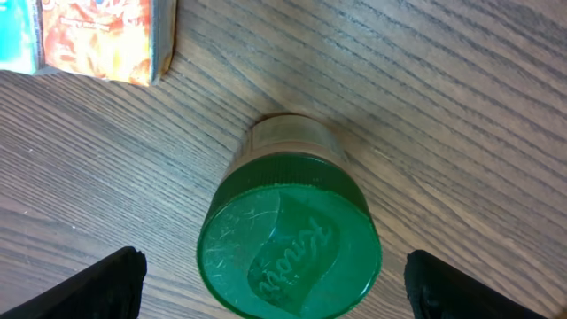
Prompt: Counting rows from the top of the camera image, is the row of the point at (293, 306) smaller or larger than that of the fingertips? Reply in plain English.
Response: The row number is larger for the point at (293, 306).

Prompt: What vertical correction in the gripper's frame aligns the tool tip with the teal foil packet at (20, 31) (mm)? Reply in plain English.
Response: The TCP, moving up or down in the tool frame to center on the teal foil packet at (20, 31), needs to go 70 mm up.

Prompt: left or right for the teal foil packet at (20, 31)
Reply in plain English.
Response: With the gripper as reference, the teal foil packet at (20, 31) sits to the left.

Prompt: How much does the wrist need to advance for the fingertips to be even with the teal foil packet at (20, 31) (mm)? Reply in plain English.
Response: The teal foil packet at (20, 31) lies ahead of the gripper tips, along the gripper axis, by 63 mm.

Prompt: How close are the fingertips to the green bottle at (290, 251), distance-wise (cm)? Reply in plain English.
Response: The separation between the fingertips and the green bottle at (290, 251) measures 0.6 cm.

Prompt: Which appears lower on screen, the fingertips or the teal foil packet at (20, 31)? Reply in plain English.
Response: The fingertips are lower in the frame.

